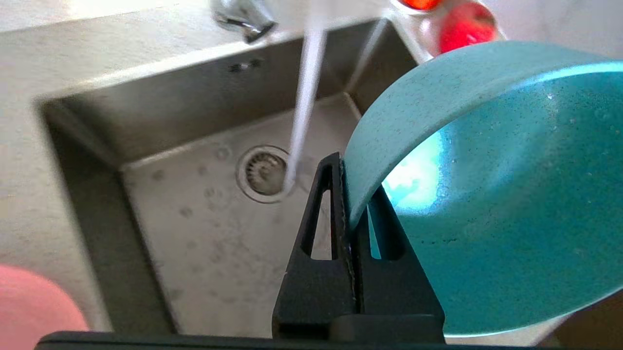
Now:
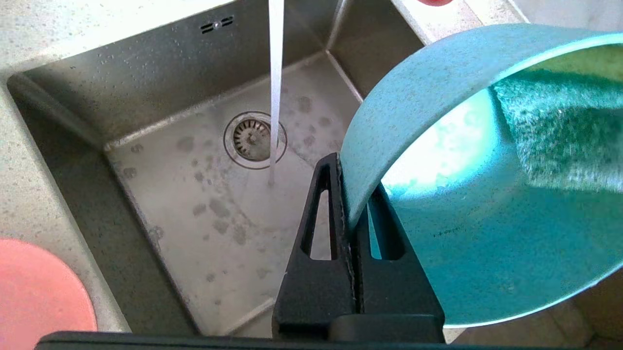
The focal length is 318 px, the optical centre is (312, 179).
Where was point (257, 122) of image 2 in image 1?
[271, 156]
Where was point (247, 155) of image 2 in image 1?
[258, 188]
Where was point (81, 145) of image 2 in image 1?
[99, 166]
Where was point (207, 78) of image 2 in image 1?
[228, 111]
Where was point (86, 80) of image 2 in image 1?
[114, 108]
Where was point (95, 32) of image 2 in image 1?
[130, 67]
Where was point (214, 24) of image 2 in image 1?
[241, 65]
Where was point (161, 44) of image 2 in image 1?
[190, 80]
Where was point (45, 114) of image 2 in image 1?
[70, 138]
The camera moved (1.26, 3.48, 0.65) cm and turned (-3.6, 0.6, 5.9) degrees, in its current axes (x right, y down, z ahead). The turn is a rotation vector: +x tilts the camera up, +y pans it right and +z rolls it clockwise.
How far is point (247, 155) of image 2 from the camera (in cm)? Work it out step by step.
In image 1: (258, 188)
Lens distortion: small
Corrected for the turn = (258, 188) rotated by (3.6, -0.6, -5.9) degrees = (255, 174)
Shift in y = 174 − 155 = 19 px
Pixels from centre = 174 − 179 = -5 px
Depth = (focal length × move down − pixels from centre × move ahead) / shift = (318 × 3.48 − (-5) × 0.65) / 19 = (1106.64 − (-3.25)) / 19 = 1109.89 / 19 = 58.4 cm
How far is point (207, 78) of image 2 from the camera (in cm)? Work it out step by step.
In image 1: (228, 111)
Lens distortion: small
Corrected for the turn = (228, 111) rotated by (3.6, -0.6, -5.9) degrees = (215, 99)
Shift in y = 99 − 78 = 21 px
Pixels from centre = 99 − 179 = -80 px
Depth = (focal length × move down − pixels from centre × move ahead) / shift = (318 × 3.48 − (-80) × 0.65) / 21 = (1106.64 − (-52)) / 21 = 1158.64 / 21 = 55.2 cm
